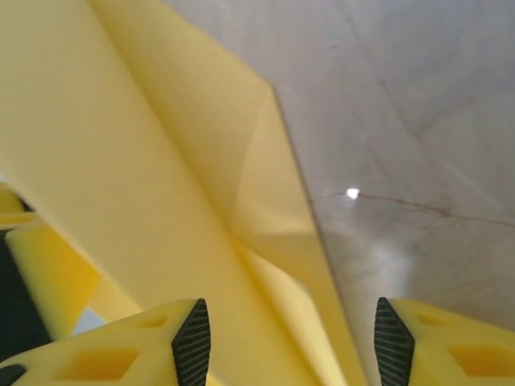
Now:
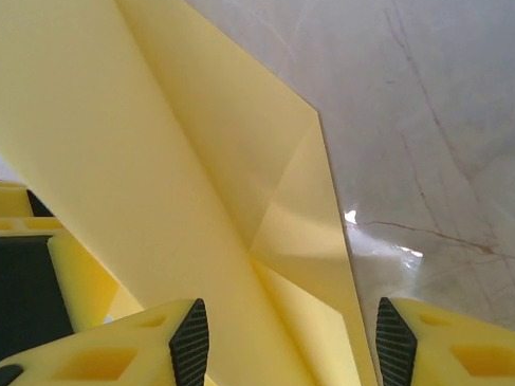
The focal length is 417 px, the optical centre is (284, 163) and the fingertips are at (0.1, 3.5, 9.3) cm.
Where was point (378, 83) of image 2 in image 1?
[322, 48]
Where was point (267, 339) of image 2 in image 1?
[249, 320]
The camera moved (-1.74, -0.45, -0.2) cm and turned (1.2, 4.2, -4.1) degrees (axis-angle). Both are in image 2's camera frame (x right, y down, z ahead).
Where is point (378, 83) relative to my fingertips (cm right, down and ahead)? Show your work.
Match in image 1: (322, 48)
Lens distortion: small
With the camera's turn undone = (322, 48) rotated by (-1.2, -4.2, 4.1) degrees = (299, 60)
Parallax in x = 299 - 378 = -79 px
Pixels from centre = 299 - 284 = 15 px
Depth = (focal length * move right - pixels from centre * move ahead) / parallax = (417 * (-1.74) - 15 * (-0.2)) / (-79) = (-725.58 - (-3)) / (-79) = -722.58 / (-79) = 9.1 cm
Right of the camera = (x - centre x) * depth / focal length = (378 - 284) * 9.1 / 417 = 2.1 cm
Down from the camera = (y - centre y) * depth / focal length = (83 - 163) * 9.1 / 417 = -1.7 cm
From the fingertips = (right, down, depth) - fingertips = (2.1, -1.7, 9.1) - (0.1, 3.5, 9.3) = (2.0, -5.2, -0.2) cm
If I closed now, would that point be between the fingertips? no
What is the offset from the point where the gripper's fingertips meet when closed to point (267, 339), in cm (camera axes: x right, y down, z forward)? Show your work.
Match in image 1: (249, 320)
Lens distortion: small
With the camera's turn undone = (249, 320) rotated by (-1.2, -4.2, 4.1) degrees = (206, 328)
Parallax in x = 206 - 267 = -61 px
Pixels from centre = 206 - 284 = -78 px
Depth = (focal length * move right - pixels from centre * move ahead) / parallax = (417 * (-1.74) - (-78) * (-0.2)) / (-61) = (-725.58 - 15.6) / (-61) = -741.18 / (-61) = 12.2 cm
Right of the camera = (x - centre x) * depth / focal length = (267 - 284) * 12.2 / 417 = -0.5 cm
Down from the camera = (y - centre y) * depth / focal length = (339 - 163) * 12.2 / 417 = 5.1 cm
From the fingertips = (right, down, depth) - fingertips = (-0.5, 5.1, 12.2) - (0.1, 3.5, 9.3) = (-0.6, 1.6, 2.9) cm
If I closed now, would that point be between the fingertips? no
